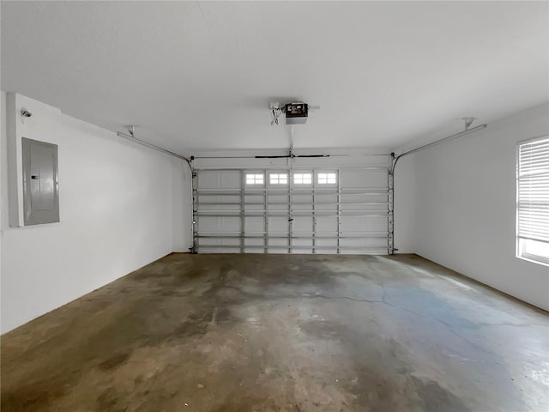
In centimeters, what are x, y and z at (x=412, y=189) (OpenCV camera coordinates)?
(352, -43, 593)

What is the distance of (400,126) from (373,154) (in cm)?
208

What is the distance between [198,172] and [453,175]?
5.79m

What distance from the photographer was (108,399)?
1.65m

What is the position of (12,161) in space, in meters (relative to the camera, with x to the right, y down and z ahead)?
(-2.84, -0.48, 2.52)

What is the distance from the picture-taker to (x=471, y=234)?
4.12 metres

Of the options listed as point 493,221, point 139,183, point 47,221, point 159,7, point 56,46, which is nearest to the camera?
point 159,7

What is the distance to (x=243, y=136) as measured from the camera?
4.44 m

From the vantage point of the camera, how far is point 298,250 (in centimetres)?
608

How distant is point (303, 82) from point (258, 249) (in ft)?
15.0

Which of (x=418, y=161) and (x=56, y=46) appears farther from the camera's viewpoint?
(x=418, y=161)

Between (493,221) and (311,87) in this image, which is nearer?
(311,87)

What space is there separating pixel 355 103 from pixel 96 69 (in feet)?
8.79

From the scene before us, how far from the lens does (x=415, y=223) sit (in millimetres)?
5902

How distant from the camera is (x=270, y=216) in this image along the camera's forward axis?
6102 mm

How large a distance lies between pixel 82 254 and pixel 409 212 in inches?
268

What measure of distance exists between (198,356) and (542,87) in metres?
4.39

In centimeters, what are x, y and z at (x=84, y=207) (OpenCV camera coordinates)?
(-289, 2, 353)

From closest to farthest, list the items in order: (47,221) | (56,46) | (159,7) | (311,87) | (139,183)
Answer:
(159,7)
(56,46)
(311,87)
(47,221)
(139,183)

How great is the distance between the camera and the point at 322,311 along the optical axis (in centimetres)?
296

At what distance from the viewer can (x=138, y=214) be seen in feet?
15.9

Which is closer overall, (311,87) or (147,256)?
(311,87)

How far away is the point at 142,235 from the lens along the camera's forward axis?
16.4ft
